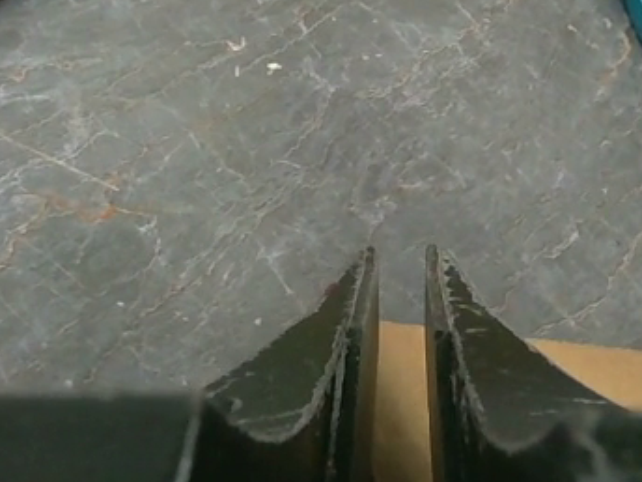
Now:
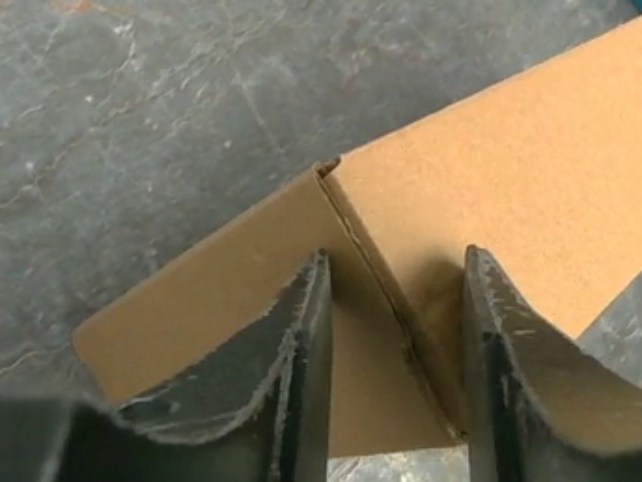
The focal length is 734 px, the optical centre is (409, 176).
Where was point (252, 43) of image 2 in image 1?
[274, 213]
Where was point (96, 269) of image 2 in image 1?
hidden
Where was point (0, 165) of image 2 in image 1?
[42, 387]
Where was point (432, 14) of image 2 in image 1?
[454, 141]
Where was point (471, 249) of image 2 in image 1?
moved
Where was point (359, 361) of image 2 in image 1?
moved
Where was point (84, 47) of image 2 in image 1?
[113, 253]
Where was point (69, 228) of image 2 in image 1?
hidden
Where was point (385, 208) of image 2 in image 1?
out of view
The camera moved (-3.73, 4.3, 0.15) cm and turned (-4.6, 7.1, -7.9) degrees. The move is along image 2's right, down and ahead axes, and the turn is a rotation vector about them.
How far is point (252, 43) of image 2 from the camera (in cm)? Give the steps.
Same point in image 1: (274, 213)
Lens distortion: small
Without the rotation = (274, 213) rotated by (4.6, -7.1, 7.9) degrees = (178, 128)
Parallax in y = 128 - 43 = 85 px
Pixels from centre = 128 - 176 = -48 px
Depth = (focal length * move down - pixels from centre * move ahead) / parallax = (734 * 4.3 - (-48) * 0.15) / 85 = (3156.2 - (-7.2)) / 85 = 3163.4 / 85 = 37.2 cm
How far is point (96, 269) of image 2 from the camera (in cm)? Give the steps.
Same point in image 1: hidden, so can't triangulate
Depth ~ 28.4 cm
